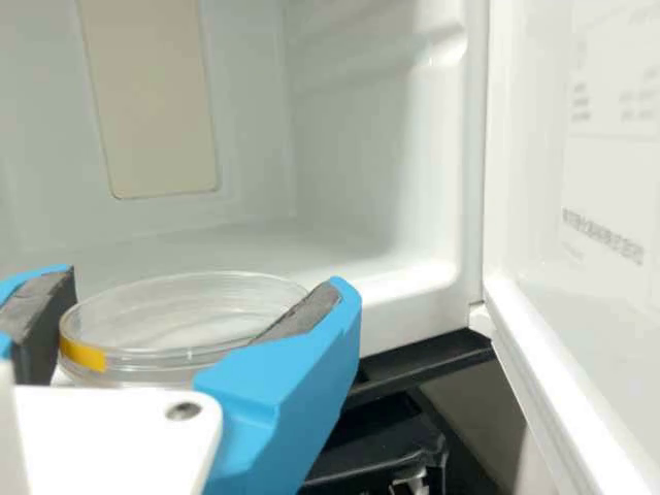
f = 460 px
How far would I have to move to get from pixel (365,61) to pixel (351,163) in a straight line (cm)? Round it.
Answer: 7 cm
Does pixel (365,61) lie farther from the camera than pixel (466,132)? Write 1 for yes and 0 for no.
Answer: 1
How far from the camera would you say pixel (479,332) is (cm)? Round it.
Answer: 27 cm
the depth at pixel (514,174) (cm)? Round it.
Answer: 23 cm
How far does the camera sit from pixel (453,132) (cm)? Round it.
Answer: 25 cm
